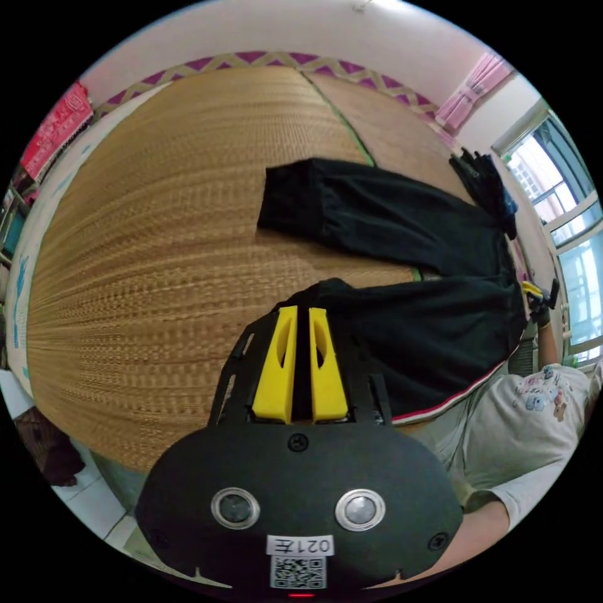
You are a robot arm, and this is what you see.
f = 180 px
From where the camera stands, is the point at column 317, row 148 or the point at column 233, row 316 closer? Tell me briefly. Pretty sure it's the point at column 233, row 316.
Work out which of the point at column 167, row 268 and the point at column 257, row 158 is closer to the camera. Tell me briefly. Should be the point at column 167, row 268.
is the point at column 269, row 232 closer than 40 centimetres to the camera Yes
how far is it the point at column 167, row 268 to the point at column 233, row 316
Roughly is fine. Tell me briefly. Around 10 centimetres.
